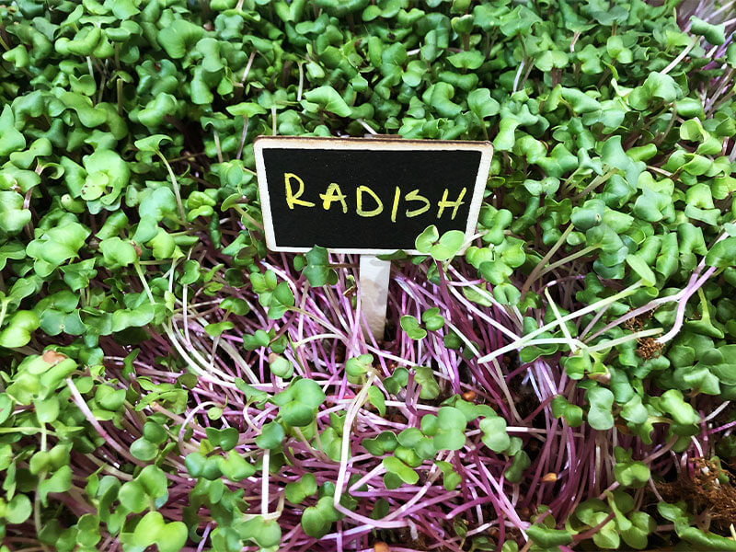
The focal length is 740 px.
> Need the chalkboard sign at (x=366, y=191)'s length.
6.0cm
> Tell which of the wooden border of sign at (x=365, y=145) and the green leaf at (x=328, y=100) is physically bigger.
the wooden border of sign
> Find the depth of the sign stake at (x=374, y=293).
22.6cm
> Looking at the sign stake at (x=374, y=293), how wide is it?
0.8cm
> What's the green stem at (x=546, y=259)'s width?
0.2cm
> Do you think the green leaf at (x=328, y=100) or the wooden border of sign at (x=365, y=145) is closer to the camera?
the wooden border of sign
